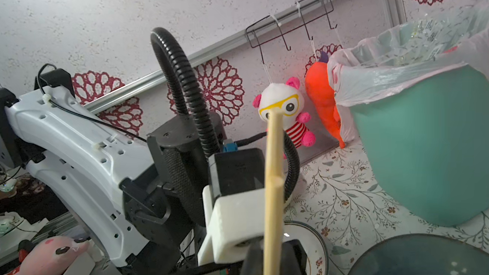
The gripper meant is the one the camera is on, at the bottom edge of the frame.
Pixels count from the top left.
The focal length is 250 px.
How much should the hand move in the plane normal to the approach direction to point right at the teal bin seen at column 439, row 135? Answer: 21 cm right, 7 cm down
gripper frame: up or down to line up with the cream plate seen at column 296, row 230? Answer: down
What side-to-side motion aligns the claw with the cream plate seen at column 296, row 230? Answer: 5 cm right
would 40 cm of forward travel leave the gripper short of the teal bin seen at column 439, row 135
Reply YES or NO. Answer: NO
